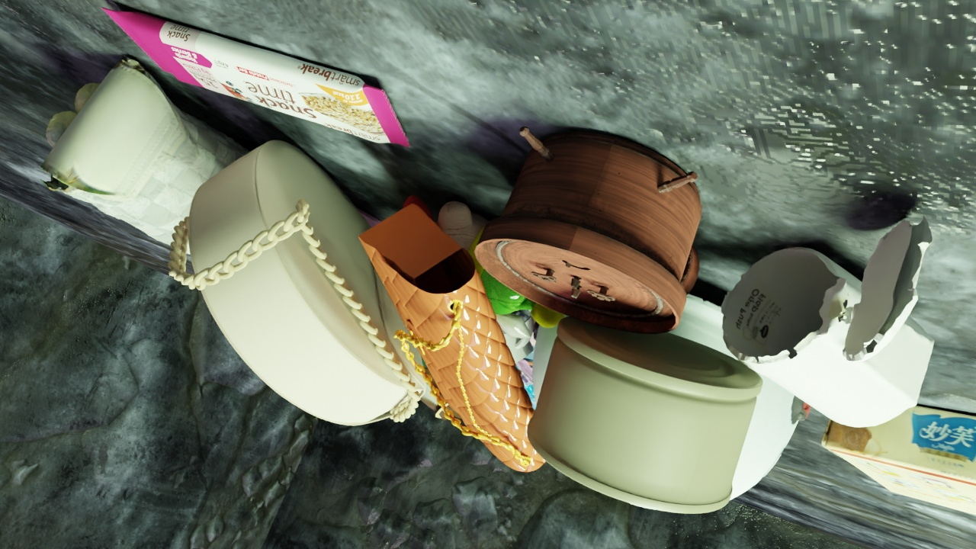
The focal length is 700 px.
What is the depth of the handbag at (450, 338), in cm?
47.3
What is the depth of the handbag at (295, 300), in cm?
54.1
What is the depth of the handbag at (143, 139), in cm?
59.3
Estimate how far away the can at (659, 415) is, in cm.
42.9
